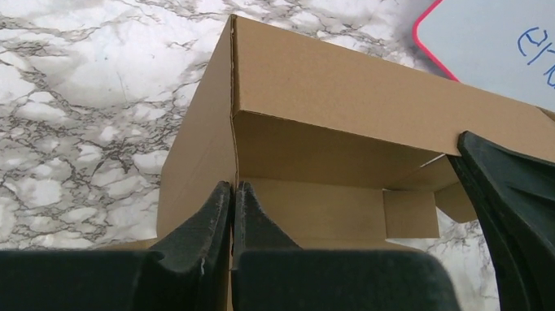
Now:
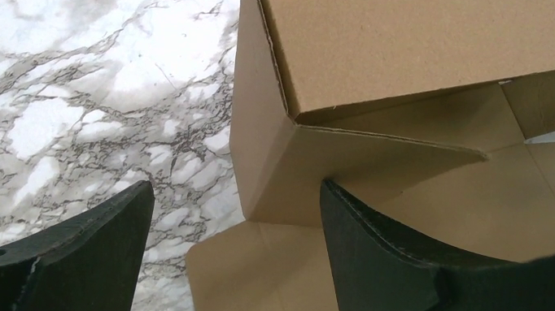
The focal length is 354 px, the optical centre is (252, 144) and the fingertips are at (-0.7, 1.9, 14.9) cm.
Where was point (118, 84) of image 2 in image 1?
[76, 76]
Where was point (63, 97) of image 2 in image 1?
[19, 68]
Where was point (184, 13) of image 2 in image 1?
[160, 37]
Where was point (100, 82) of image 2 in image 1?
[60, 68]
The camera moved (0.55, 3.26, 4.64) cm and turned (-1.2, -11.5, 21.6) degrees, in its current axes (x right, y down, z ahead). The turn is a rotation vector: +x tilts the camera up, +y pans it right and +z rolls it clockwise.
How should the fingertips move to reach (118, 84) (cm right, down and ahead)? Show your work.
Match in image 1: (76, 76)
Lens distortion: small
Corrected for the turn = (76, 76) rotated by (1.2, 11.5, -21.6) degrees = (143, 126)
Disparity in y = 126 - 84 = 42 px
Pixels from centre = 126 - 144 = -18 px
Depth = (focal length × move down - pixels from centre × move ahead) / disparity = (354 × 3.26 - (-18) × 4.64) / 42 = (1154.04 - (-83.52)) / 42 = 1237.56 / 42 = 29.5 cm
Right of the camera = (x - centre x) × depth / focal length = (118 - 252) × 29.5 / 354 = -11.2 cm
Down from the camera = (y - centre y) × depth / focal length = (84 - 144) × 29.5 / 354 = -5.0 cm
From the fingertips = (right, down, depth) - fingertips = (-11.2, -5.0, 29.5) - (-0.7, 1.9, 14.9) = (-10.5, -6.9, 14.6) cm
Between the fingers? no
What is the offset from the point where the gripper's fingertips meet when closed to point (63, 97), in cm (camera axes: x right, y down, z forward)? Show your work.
Match in image 1: (19, 68)
Lens distortion: small
Corrected for the turn = (19, 68) rotated by (1.2, 11.5, -21.6) degrees = (97, 138)
Disparity in y = 138 - 97 = 41 px
Pixels from centre = 138 - 144 = -6 px
Depth = (focal length × move down - pixels from centre × move ahead) / disparity = (354 × 3.26 - (-6) × 4.64) / 41 = (1154.04 - (-27.84)) / 41 = 1181.88 / 41 = 28.8 cm
Right of the camera = (x - centre x) × depth / focal length = (63 - 252) × 28.8 / 354 = -15.4 cm
Down from the camera = (y - centre y) × depth / focal length = (97 - 144) × 28.8 / 354 = -3.8 cm
From the fingertips = (right, down, depth) - fingertips = (-15.4, -3.8, 28.8) - (-0.7, 1.9, 14.9) = (-14.7, -5.7, 13.9) cm
Between the fingers? no
